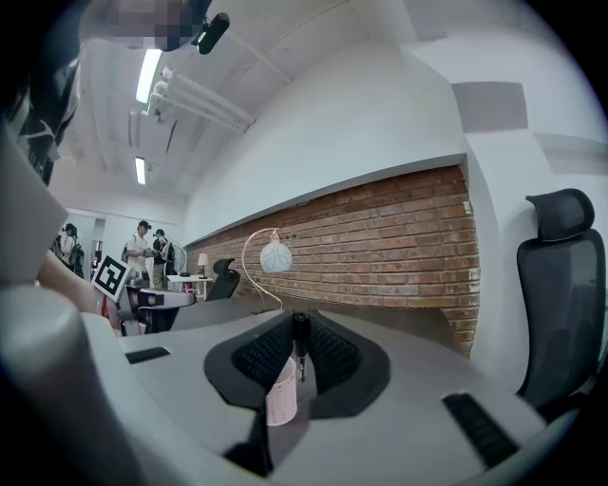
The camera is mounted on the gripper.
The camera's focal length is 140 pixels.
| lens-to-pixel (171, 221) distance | 352.5 cm |
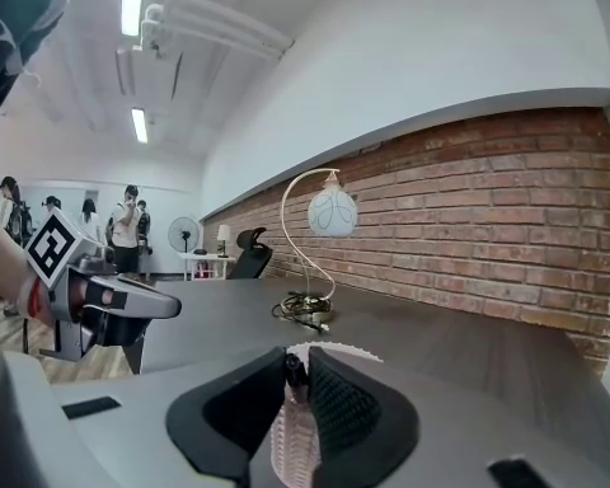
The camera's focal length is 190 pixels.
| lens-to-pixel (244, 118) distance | 211.7 cm |
